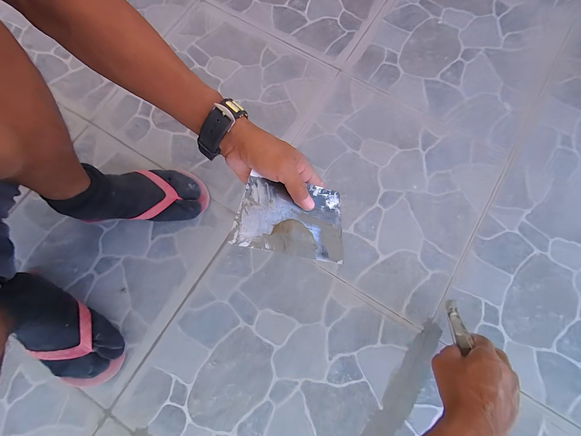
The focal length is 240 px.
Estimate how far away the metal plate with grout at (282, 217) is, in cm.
29.0
